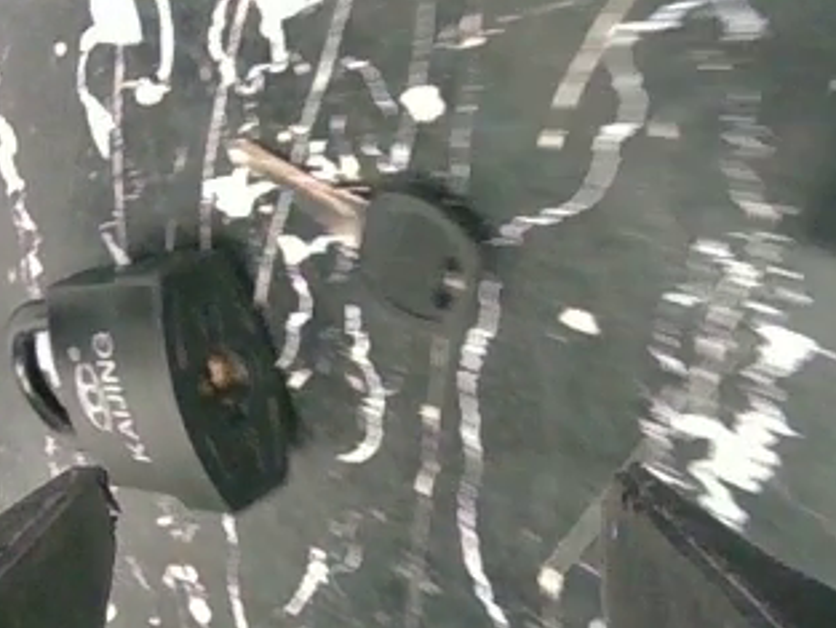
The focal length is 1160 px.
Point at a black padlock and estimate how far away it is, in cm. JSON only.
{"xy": [142, 343], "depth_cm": 24.3}
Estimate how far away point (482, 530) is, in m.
0.247
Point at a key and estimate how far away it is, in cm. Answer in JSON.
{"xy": [409, 233], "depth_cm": 22.0}
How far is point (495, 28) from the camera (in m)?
0.197
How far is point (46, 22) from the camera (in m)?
0.264
